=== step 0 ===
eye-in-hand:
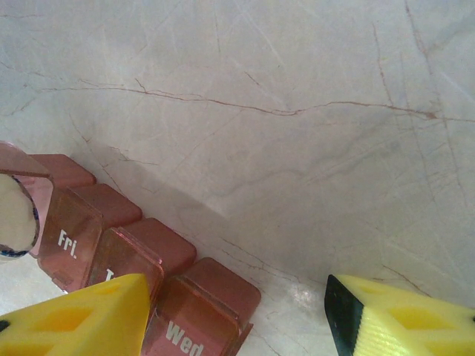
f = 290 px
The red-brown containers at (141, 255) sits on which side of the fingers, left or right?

left

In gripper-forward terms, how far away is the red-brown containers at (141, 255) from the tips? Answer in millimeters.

8

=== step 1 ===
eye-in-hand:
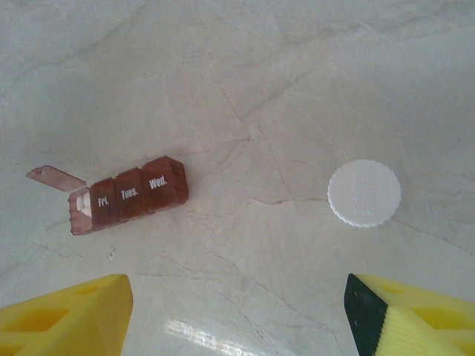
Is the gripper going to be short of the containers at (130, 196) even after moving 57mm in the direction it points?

Yes.

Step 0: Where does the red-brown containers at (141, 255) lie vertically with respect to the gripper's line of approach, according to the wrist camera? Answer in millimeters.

up: 7

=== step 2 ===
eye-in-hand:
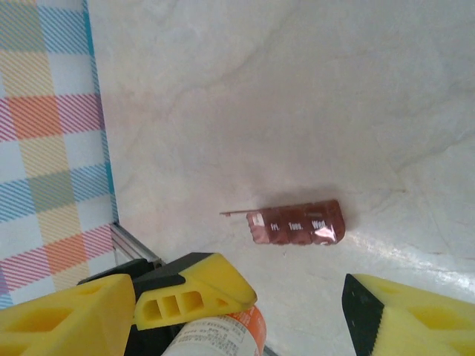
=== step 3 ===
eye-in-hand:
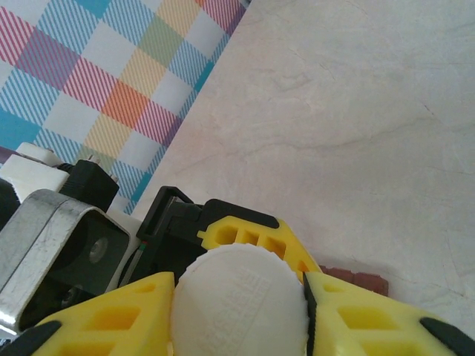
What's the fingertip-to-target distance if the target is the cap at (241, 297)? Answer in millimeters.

11

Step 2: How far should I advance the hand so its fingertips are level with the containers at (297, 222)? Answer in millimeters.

177

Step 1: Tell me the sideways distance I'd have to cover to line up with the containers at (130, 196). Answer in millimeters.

left: 85

